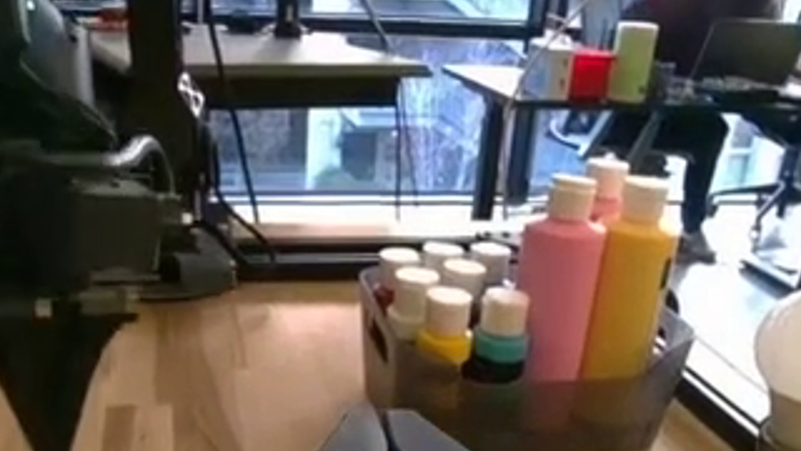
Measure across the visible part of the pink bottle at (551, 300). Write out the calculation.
True span ≈ 12.7 cm
Edges: (536, 378), (576, 176)
Span in the image = sqrt((576 - 536)^2 + (378 - 176)^2) = 206 px
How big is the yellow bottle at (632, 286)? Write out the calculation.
True span ≈ 12.7 cm
Edges: (616, 377), (652, 178)
Span in the image = sqrt((652 - 616)^2 + (377 - 178)^2) = 202 px
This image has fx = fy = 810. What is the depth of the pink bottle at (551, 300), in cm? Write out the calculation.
Depth = focal length * true span / span in the image = 810 * 12.7 / 206 = 49.9 cm
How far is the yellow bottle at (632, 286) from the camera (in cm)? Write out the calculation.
Depth = focal length * true span / span in the image = 810 * 12.7 / 202 = 50.9 cm
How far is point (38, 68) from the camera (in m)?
0.317
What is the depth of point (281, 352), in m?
0.634
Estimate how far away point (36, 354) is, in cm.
35.3
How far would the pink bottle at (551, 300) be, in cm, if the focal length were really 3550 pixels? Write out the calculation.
Depth = focal length * true span / span in the image = 3550 * 12.7 / 206 = 218.9 cm
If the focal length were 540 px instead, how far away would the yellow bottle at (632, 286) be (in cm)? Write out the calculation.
Depth = focal length * true span / span in the image = 540 * 12.7 / 202 = 34.0 cm
